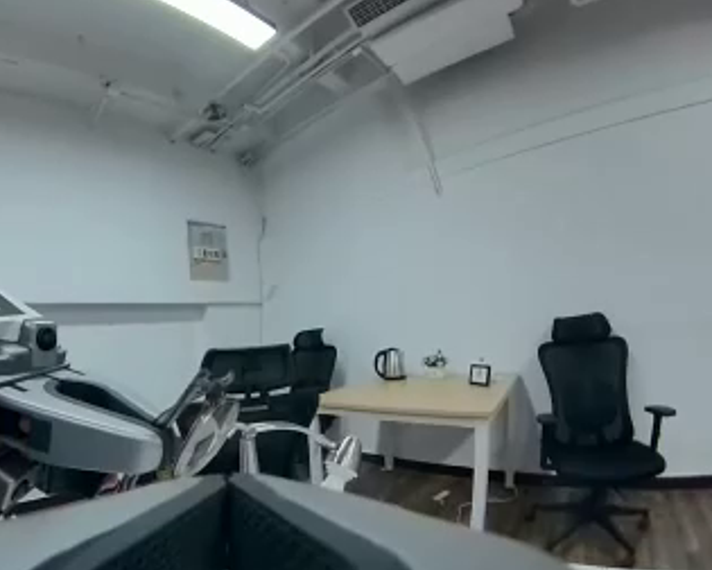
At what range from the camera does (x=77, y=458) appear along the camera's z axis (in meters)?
0.101

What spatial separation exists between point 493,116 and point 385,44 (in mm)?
900

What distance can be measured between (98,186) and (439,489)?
10.915 feet

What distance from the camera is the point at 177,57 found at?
209.6cm

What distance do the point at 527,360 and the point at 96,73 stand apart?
3502mm

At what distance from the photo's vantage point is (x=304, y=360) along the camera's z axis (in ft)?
9.043

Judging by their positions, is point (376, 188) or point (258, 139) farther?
point (258, 139)

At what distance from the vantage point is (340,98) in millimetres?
2882

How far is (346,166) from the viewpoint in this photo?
297.3cm

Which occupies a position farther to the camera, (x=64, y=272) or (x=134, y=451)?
(x=64, y=272)

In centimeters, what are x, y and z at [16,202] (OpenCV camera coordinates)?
(-214.2, -63.1, 147.7)

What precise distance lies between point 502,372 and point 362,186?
174.2cm

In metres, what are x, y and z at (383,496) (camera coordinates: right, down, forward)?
(0.263, 1.392, 2.140)

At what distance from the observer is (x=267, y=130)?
10.437ft

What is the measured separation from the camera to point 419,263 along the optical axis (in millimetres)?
2659

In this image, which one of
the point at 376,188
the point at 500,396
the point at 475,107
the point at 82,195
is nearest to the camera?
the point at 500,396

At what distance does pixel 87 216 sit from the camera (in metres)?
1.924

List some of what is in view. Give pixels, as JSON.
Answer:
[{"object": "glasses", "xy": [200, 406]}]
